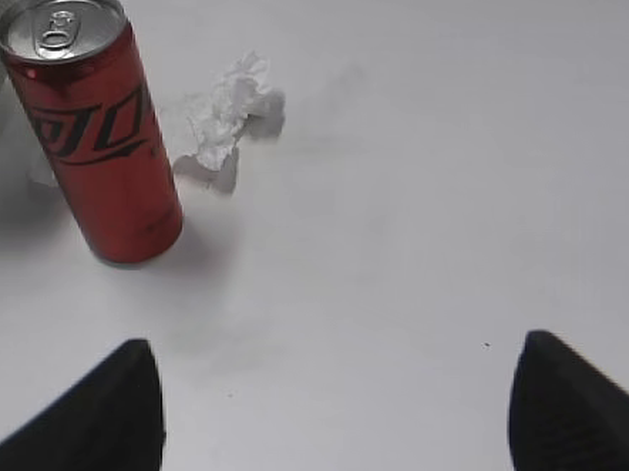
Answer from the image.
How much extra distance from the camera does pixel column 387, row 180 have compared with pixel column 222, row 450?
Depth difference is 10.5 cm.
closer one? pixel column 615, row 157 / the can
Looks like the can.
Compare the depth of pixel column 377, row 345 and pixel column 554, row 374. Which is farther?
Farther: pixel column 377, row 345
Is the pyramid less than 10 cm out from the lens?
I don't see any pyramid in this image.
